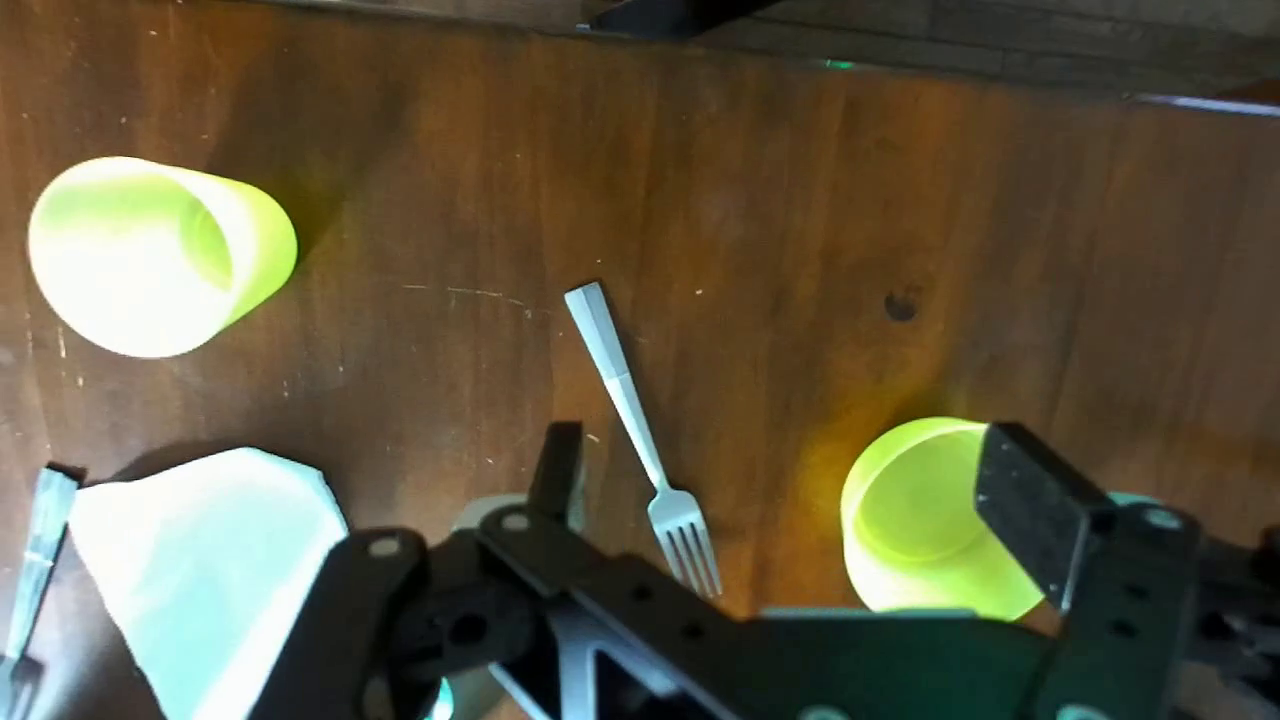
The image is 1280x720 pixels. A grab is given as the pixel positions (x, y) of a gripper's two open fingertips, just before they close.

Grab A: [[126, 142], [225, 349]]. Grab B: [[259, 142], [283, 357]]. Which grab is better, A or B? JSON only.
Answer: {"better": "A", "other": "slips"}

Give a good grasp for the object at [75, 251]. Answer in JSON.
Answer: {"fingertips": [[123, 140], [197, 358]]}

